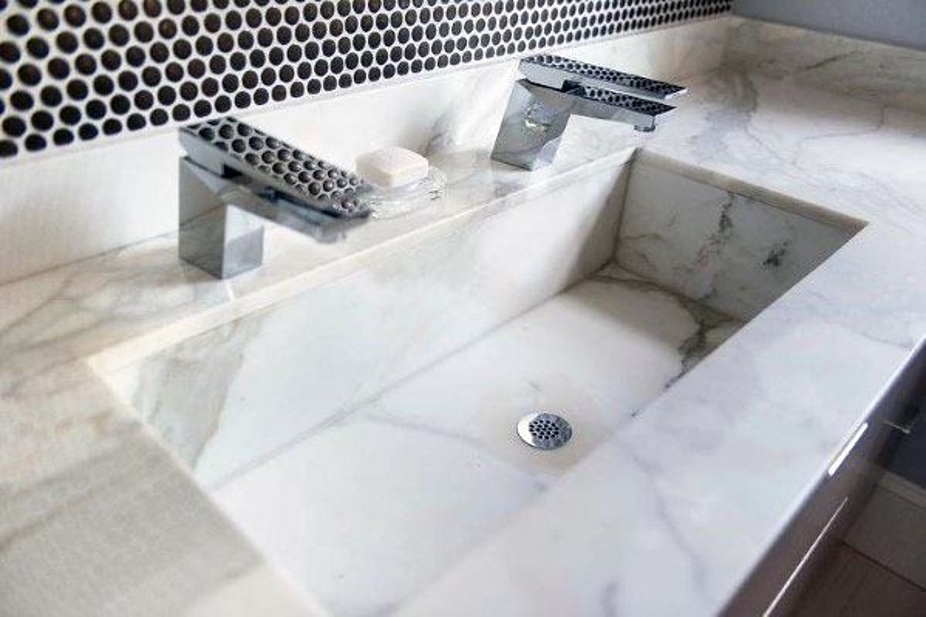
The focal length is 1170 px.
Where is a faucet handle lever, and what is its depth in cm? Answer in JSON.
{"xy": [592, 78], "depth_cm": 126.4}
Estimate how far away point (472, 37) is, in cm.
129.8
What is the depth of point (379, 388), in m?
1.212
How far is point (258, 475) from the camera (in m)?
1.102
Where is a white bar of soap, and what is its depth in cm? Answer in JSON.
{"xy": [391, 167], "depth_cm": 114.1}
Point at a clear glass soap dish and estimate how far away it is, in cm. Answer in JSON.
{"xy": [407, 195], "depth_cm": 119.0}
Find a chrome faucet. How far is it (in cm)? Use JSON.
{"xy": [569, 99], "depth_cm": 125.7}
